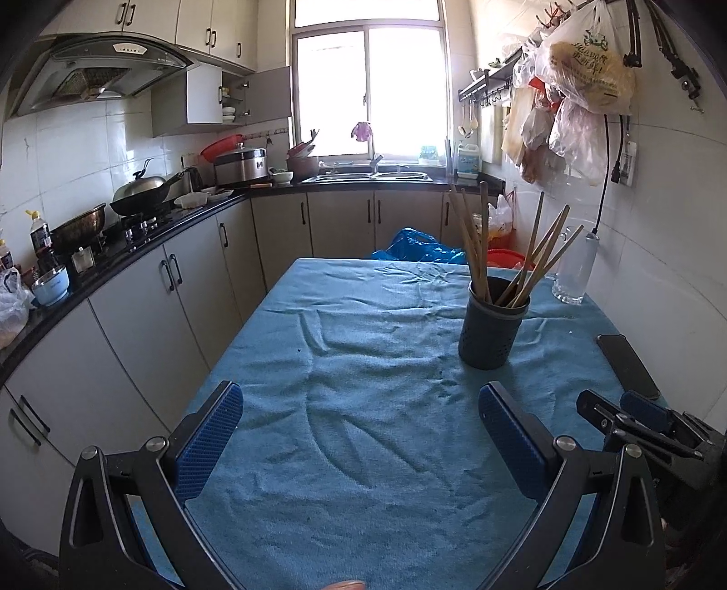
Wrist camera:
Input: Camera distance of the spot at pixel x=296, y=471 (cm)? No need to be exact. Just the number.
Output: 23
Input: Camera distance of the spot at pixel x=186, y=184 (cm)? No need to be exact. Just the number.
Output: 142
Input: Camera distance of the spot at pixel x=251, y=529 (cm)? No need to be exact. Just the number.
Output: 17
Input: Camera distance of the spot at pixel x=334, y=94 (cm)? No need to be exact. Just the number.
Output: 163
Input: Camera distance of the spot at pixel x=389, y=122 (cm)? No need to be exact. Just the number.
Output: 170
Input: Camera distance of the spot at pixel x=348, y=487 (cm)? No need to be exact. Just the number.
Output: 21
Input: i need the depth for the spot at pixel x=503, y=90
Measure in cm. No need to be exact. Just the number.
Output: 100
